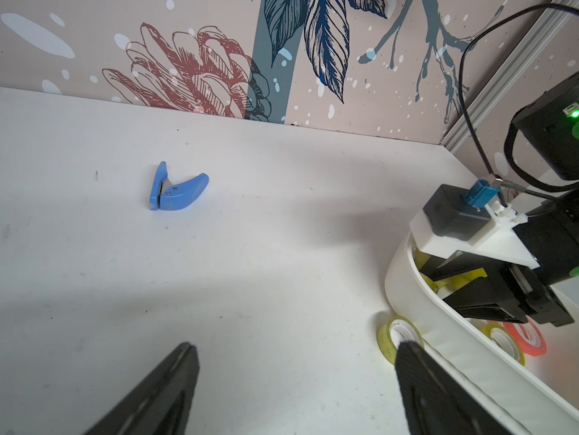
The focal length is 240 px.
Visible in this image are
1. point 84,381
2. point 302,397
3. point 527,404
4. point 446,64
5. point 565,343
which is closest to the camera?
point 84,381

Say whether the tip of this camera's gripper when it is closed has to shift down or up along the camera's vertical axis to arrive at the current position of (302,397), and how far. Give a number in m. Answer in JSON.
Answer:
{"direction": "down", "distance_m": 0.087}

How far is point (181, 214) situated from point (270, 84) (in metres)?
0.319

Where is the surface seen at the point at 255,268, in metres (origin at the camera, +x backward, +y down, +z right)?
(-0.259, 0.050, -0.035)

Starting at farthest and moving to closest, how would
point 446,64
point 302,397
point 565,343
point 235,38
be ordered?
point 446,64 → point 235,38 → point 565,343 → point 302,397

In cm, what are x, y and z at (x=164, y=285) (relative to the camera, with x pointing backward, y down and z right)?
(-22.2, 5.6, -11.0)

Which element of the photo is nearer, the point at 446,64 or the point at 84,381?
the point at 84,381

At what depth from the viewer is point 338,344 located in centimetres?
23.5

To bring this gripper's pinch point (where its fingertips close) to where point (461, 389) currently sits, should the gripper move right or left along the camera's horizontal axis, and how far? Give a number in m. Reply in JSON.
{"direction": "right", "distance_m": 0.046}

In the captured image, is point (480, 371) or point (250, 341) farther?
point (480, 371)

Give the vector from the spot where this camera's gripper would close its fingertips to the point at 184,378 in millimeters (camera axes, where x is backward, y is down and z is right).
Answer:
(9, 4, -40)

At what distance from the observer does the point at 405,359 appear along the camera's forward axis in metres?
0.089

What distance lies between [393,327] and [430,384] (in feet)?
0.667

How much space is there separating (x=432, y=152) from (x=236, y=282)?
653 millimetres

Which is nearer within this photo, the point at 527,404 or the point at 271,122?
the point at 527,404

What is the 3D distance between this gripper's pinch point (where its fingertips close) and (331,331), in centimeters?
15.9

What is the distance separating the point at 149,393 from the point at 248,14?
47.5 cm

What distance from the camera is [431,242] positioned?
184 mm

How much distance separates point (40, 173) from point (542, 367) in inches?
23.85

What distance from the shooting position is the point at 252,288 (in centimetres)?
24.4

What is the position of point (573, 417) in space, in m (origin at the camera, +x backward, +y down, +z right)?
(-0.190, 0.151, 0.230)

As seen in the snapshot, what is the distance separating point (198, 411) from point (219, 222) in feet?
0.536

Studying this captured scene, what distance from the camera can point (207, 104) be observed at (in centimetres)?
45.1

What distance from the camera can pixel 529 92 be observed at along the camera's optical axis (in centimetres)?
59.4

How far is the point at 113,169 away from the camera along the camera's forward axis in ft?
0.935

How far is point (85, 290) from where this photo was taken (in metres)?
0.201

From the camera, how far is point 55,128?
0.296 metres
